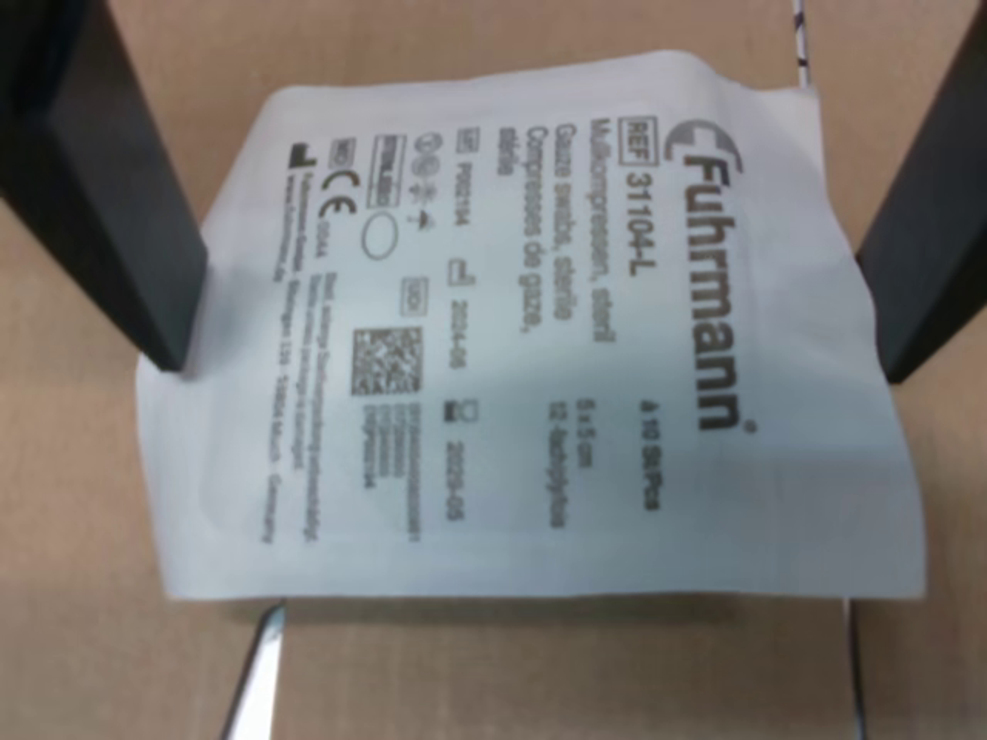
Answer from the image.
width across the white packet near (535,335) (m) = 0.08
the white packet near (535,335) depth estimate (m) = 0.11
